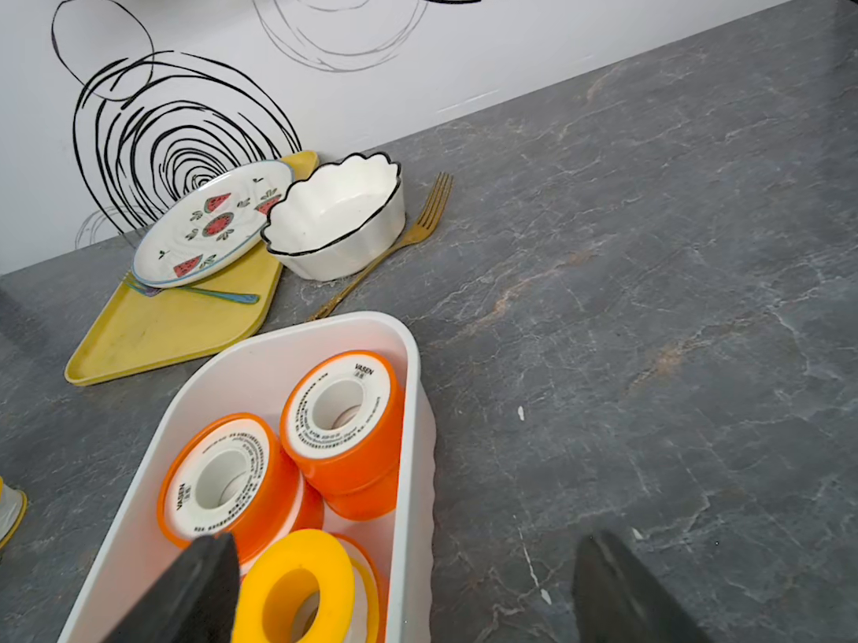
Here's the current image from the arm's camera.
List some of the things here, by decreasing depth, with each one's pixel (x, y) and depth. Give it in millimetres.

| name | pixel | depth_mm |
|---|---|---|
| white strawberry plate | [208, 229] | 619 |
| yellow tray | [134, 333] | 530 |
| white bowl | [328, 225] | 528 |
| orange tape roll | [342, 424] | 292 |
| orange tape roll | [234, 476] | 290 |

